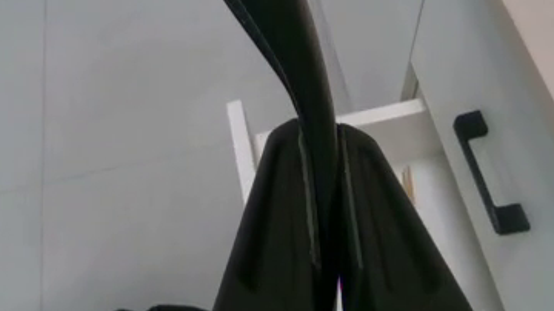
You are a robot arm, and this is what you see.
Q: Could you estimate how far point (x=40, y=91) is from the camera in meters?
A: 1.30 metres
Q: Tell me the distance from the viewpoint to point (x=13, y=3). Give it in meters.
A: 1.43 metres
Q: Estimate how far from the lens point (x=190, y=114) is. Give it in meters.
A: 1.21 metres
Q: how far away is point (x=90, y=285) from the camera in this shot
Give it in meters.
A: 1.09 metres
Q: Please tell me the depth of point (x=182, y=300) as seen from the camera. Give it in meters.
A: 1.04 metres
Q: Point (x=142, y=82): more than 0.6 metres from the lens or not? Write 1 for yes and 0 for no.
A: 1
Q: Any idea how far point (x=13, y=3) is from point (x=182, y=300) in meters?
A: 1.00 metres
